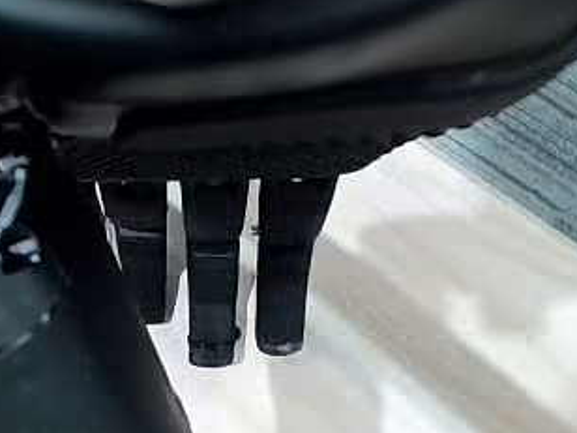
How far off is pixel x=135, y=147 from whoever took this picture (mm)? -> Roughly 64 millimetres.
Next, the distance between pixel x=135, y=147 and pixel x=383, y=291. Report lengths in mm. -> My estimate is 144 millimetres.
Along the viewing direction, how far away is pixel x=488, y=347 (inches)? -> It's about 7.3 inches away.
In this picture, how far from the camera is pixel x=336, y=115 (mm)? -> Roughly 66 millimetres.
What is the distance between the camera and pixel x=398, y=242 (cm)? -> 19.5 centimetres, roughly.
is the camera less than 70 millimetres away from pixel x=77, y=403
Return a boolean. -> true
